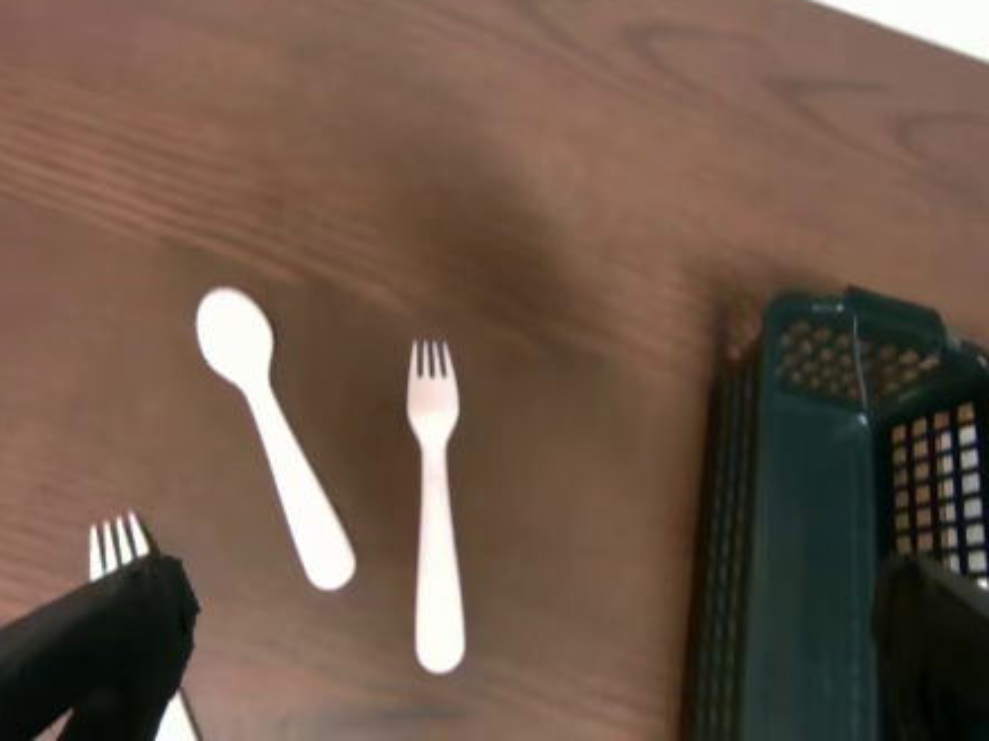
**Question:** Check: the spoon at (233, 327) lies to the left of the end effector?
**Answer:** Yes

**Question:** Check: the green basket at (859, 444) lies to the left of the end effector?
**Answer:** No

**Question:** Estimate the distance from the camera to the spoon. Roughly is fine.
**Answer:** 36cm

**Question:** Looking at this photo, what's the depth of the green basket? Roughly is fine.
**Answer:** 42cm

